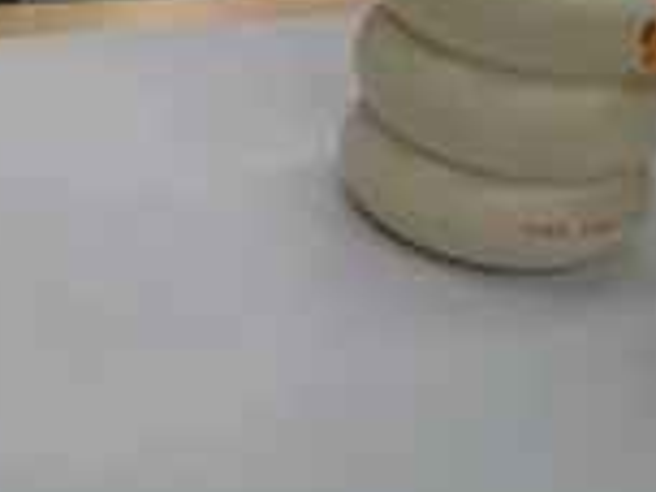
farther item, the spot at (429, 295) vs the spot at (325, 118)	The spot at (325, 118).
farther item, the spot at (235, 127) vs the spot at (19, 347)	The spot at (235, 127).
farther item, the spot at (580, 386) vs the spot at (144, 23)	The spot at (144, 23).
